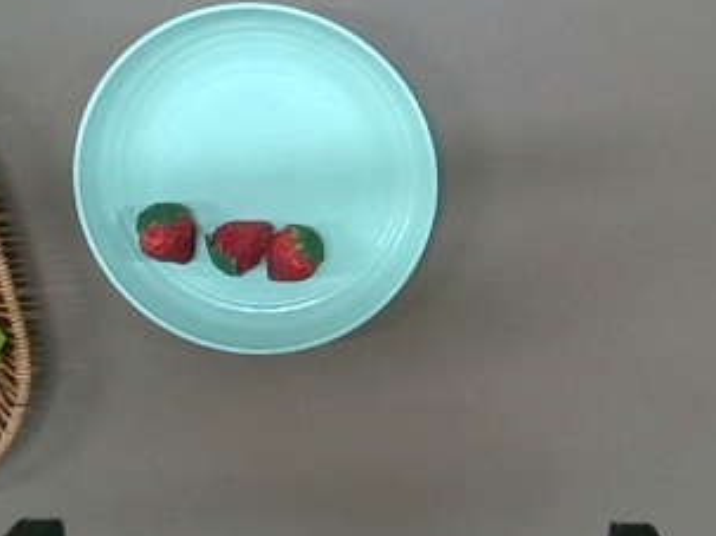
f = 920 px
Prompt: Splitting the image down the middle, would the left piece hold less or more of the strawberries than the right piece?
a: less
b: more
Response: b

Prompt: Suppose the strawberries and a cup placed at the exact middle of the image trade positions. Which way does the strawberries travel, left or right?
a: right
b: left
Response: a

